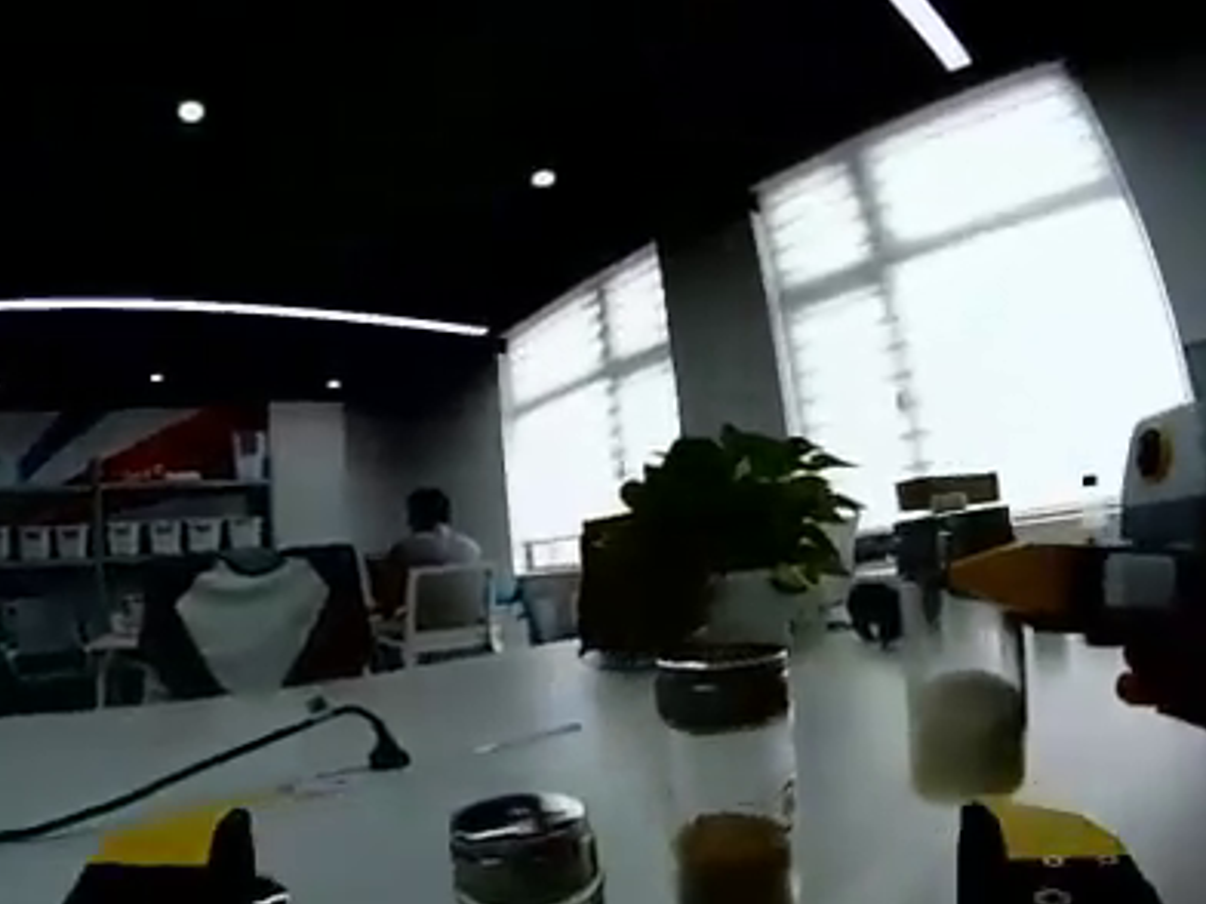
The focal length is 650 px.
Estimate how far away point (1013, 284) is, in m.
1.978
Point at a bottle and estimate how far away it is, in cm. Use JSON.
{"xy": [524, 850], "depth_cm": 16.4}
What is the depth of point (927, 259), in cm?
224.4
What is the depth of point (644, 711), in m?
0.677
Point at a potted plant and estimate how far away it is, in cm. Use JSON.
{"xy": [724, 542], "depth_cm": 101.1}
